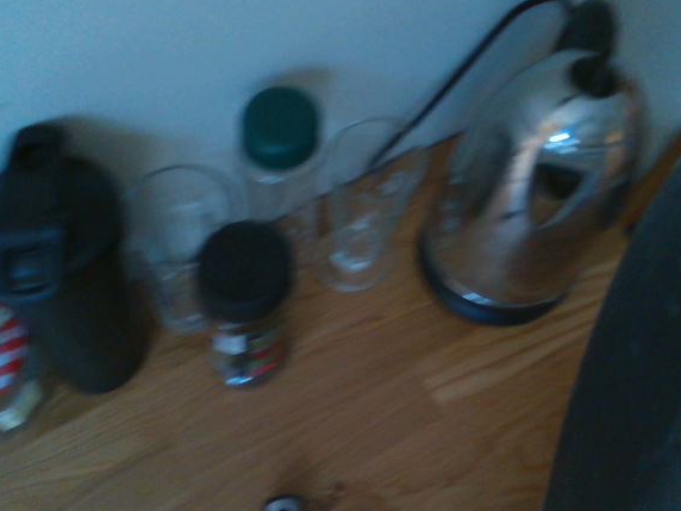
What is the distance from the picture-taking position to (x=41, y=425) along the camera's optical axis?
57.4 cm

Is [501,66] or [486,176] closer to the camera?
[486,176]

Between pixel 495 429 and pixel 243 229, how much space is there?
10.74 inches

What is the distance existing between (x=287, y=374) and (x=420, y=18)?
0.310 m

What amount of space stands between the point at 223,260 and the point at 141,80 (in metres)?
0.139

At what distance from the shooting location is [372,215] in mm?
589

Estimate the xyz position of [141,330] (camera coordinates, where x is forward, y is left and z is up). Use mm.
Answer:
(613, 168, -63)

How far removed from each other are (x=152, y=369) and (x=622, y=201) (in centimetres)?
39.3

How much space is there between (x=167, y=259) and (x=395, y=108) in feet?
0.810

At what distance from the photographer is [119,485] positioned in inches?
21.91

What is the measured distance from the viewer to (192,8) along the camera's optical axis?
474mm

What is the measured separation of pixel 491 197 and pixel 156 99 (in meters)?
0.257

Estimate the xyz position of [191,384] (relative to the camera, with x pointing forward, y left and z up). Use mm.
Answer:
(598, 123, -106)

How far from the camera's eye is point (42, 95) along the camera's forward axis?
1.566ft

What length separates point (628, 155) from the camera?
1.636 ft

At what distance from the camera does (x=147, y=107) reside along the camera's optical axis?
1.726ft

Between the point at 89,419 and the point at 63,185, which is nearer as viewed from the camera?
the point at 63,185

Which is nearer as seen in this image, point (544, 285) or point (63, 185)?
point (63, 185)

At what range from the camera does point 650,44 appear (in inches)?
28.96

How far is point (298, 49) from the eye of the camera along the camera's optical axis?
544 mm

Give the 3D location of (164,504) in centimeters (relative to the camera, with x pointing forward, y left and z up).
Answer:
(55.2, 13.3, -18.8)
